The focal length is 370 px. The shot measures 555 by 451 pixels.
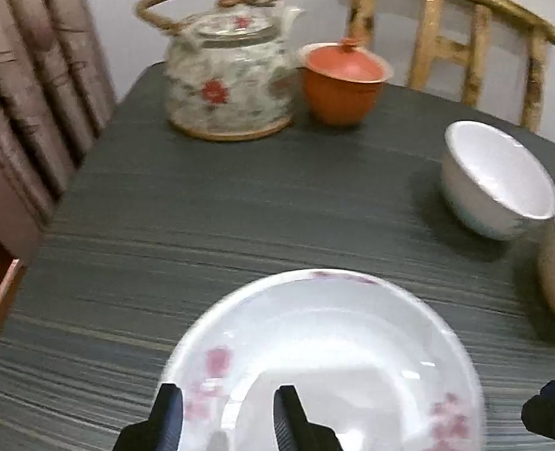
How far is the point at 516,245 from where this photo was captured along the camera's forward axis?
296 millimetres

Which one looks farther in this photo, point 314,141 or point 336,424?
point 314,141

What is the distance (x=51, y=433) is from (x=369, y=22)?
1.989ft

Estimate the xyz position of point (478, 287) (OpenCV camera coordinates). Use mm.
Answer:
(164, 42, 260)

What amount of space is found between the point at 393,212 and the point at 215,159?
0.159 m

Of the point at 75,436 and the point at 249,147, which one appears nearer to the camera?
the point at 75,436

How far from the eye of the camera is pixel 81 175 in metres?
0.299

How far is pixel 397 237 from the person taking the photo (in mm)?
281

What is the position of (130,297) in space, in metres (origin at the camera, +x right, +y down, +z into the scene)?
(-0.098, 0.046, 0.227)

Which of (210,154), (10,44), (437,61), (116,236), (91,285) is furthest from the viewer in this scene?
(437,61)

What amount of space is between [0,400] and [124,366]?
9.6 centimetres

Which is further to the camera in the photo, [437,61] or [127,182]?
[437,61]

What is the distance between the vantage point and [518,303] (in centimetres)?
25.5

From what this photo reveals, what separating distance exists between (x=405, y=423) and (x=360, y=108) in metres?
0.272

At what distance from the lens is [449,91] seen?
621mm

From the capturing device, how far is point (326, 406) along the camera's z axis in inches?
7.38

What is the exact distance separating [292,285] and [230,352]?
0.051 meters

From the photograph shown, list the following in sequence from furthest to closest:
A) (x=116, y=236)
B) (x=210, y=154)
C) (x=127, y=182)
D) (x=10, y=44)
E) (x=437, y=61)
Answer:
(x=437, y=61), (x=10, y=44), (x=210, y=154), (x=127, y=182), (x=116, y=236)

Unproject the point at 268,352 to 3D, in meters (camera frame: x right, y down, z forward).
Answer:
(-0.005, 0.072, 0.199)

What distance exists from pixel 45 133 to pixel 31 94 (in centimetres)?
8.7

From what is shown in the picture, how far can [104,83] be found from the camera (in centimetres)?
72.4

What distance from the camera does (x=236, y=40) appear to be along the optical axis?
27.7 centimetres

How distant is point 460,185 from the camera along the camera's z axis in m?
0.262
